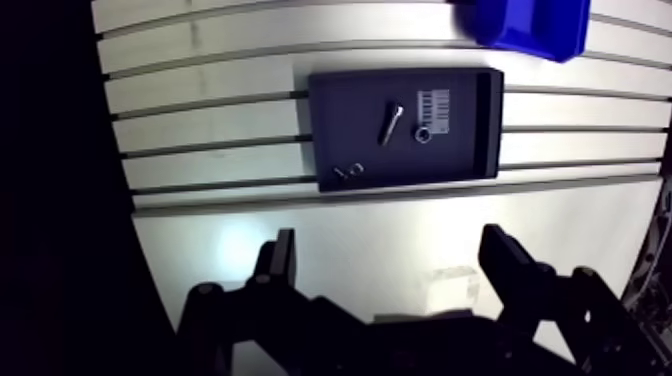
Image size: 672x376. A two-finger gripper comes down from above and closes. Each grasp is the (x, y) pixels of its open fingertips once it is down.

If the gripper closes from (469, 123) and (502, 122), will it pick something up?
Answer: Yes

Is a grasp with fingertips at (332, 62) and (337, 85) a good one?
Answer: No

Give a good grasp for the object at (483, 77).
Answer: [[406, 58], [407, 81]]

